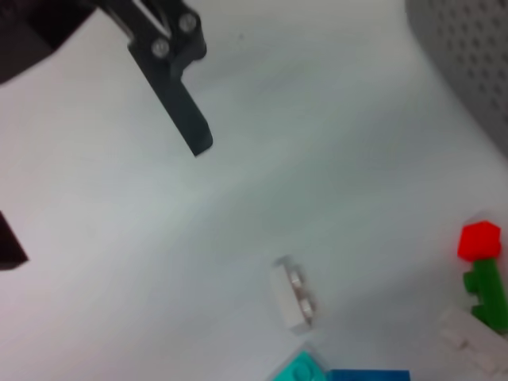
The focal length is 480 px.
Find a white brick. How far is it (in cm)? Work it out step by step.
Location: (290, 298)
Edge pixels: (278, 259), (307, 330)
Span in pixels = √((307 − 278)² + (330 − 259)²) = 77 px
Actual span ≈ 4.2 cm
Depth = focal length × actual span ÷ span in pixels = 480 × 4.2 ÷ 77 = 26.2 cm
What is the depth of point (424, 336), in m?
0.231
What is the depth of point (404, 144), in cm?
27.4
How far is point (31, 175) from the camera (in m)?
0.348
